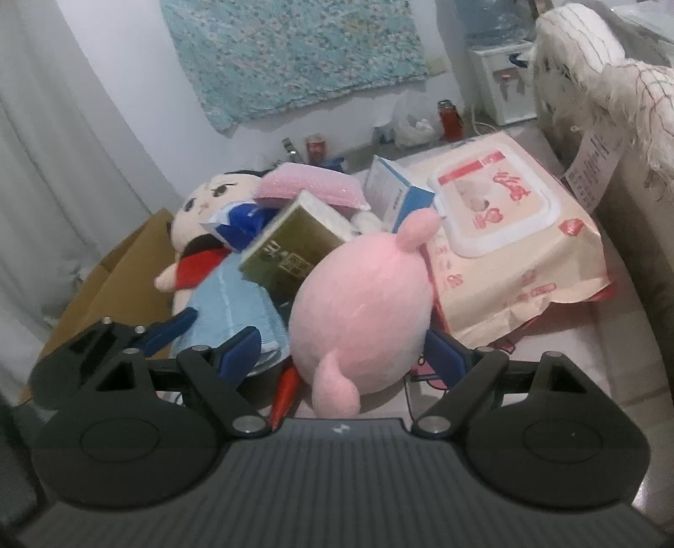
Along the camera's viewing axis, pixel [260, 224] is 27.2 cm out.
Relative to pixel [386, 520], pixel [164, 330] is further back by 17.2 cm.
Measured from the camera, pixel [588, 327] is 16.6 cm away.
From the viewpoint, pixel [600, 378] is farther than pixel [109, 374] by approximately 7.0 cm.
The distance separating pixel [600, 378] and pixel [260, 224] is roughly 29.0 cm.
The camera sees pixel [391, 391] at a depth of 21.1 cm.
In the real scene, pixel [588, 327] and pixel [386, 520] are separated by 20.8 cm, point to point.
